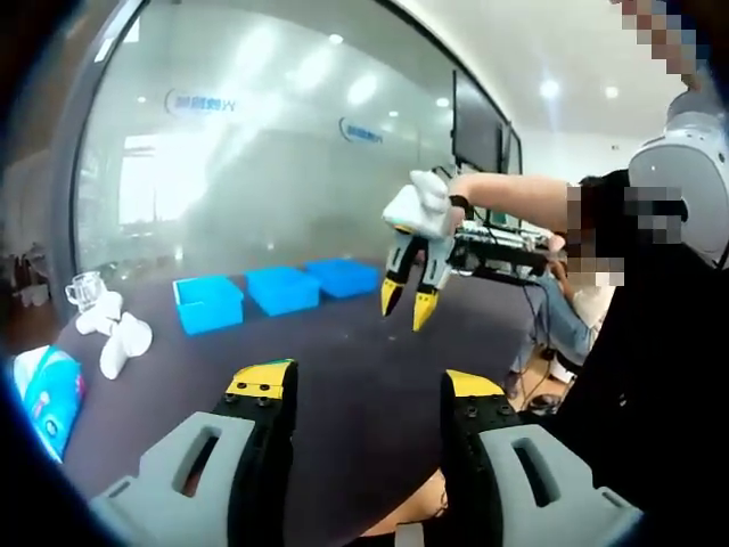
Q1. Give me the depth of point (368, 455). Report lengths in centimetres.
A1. 15.1 centimetres

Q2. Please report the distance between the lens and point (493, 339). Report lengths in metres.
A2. 0.347 metres

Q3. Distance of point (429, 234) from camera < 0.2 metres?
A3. no

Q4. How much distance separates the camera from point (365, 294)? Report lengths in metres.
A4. 0.551 metres

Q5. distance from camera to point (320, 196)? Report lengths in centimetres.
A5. 82.7 centimetres

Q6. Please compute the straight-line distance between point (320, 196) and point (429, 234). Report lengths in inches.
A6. 25.1 inches

